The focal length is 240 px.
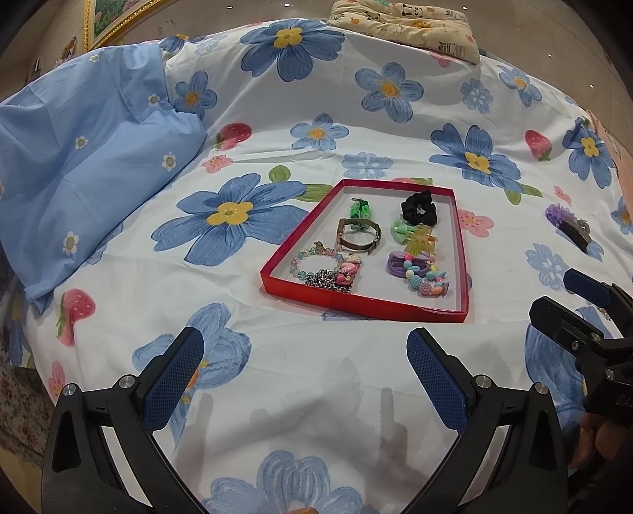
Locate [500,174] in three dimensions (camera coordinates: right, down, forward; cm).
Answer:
(50.4, -22.3, 45.2)

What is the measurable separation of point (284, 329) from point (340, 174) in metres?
0.413

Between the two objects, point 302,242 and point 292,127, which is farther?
point 292,127

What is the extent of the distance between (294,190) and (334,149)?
184 millimetres

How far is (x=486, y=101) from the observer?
436 mm

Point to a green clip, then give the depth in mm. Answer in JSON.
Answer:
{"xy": [361, 210], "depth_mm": 379}

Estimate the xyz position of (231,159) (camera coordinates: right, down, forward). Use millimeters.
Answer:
(-188, -255, 565)

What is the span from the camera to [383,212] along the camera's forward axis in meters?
0.379

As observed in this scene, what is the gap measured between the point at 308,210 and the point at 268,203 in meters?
0.076

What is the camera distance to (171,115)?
22.25 inches

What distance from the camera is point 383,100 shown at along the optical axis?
495 mm

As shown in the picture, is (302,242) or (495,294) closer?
(495,294)

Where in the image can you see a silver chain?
(326, 280)

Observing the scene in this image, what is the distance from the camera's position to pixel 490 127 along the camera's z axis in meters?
0.466

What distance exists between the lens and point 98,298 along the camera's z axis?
0.256 metres

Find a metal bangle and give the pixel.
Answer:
[358, 236]

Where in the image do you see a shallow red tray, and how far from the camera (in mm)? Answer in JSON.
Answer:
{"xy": [358, 303], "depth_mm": 216}

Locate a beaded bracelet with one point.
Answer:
(313, 261)

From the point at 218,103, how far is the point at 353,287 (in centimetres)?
65.5

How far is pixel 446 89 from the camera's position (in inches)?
17.95

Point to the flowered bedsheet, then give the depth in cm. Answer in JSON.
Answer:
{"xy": [317, 376], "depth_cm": 13.8}

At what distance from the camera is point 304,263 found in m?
0.302

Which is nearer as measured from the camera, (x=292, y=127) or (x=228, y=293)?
(x=228, y=293)
